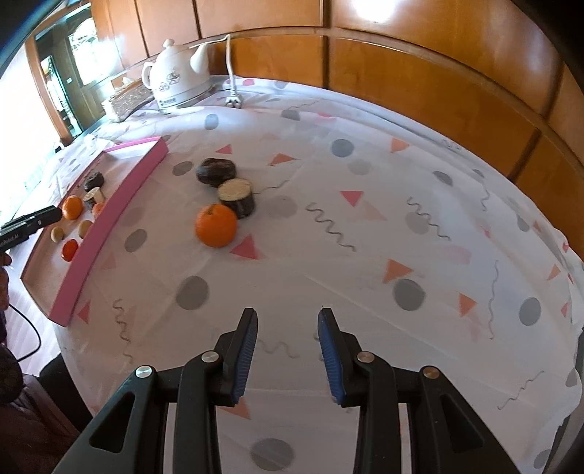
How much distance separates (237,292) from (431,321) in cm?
17.0

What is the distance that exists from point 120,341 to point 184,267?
9.8cm

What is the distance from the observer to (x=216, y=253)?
0.201m

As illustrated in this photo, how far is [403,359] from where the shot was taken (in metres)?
0.147

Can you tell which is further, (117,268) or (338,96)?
(338,96)

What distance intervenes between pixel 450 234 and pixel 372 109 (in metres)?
0.249

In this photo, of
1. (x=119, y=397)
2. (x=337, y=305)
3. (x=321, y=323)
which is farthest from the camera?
(x=337, y=305)

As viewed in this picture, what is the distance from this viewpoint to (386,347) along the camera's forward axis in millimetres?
153

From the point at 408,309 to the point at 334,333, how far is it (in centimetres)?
11.2

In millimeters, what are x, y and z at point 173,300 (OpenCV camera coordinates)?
(-99, 40, 176)

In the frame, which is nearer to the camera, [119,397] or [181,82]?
[119,397]

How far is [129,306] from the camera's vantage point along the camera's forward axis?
172mm

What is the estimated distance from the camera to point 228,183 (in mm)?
214

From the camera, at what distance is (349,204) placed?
228mm

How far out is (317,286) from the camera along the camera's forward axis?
0.600 ft

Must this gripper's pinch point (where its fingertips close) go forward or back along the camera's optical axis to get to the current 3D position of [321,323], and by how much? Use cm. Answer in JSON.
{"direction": "back", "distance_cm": 2.2}

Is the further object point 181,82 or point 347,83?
point 181,82

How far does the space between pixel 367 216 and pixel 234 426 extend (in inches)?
8.87

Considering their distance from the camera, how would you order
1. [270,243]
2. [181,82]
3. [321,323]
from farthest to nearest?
[181,82] > [270,243] > [321,323]

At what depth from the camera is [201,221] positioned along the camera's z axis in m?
0.184

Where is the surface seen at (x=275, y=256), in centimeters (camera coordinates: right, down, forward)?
(-1.0, 0.2, 19.8)

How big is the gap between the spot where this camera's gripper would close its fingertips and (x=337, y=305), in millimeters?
60

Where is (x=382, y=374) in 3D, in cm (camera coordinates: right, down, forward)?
(3.3, 4.2, 6.5)

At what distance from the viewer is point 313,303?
0.176m

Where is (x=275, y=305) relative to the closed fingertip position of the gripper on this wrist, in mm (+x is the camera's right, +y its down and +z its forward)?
(-10, 4, 46)

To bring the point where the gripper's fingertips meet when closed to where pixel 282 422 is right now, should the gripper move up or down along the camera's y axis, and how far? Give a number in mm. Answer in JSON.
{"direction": "down", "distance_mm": 83}
